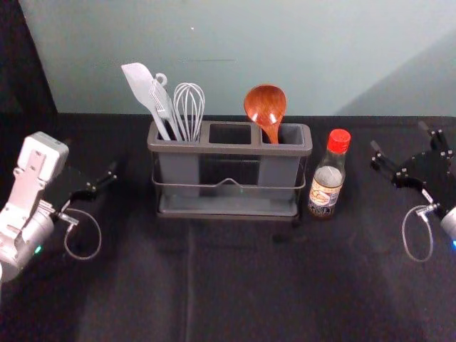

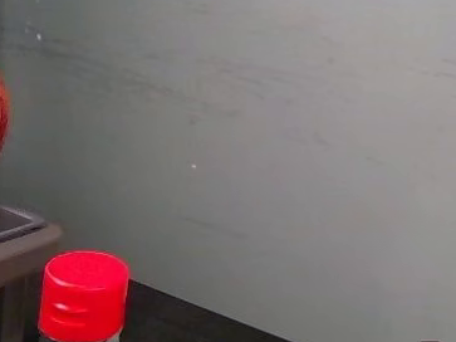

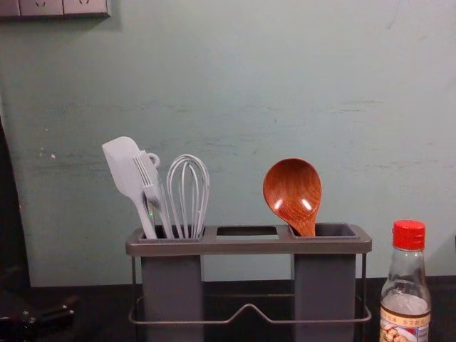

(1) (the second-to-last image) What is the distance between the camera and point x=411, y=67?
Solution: 25.2in
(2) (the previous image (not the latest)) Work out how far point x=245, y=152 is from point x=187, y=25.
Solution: 8.2in
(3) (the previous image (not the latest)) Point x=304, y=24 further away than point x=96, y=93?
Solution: No
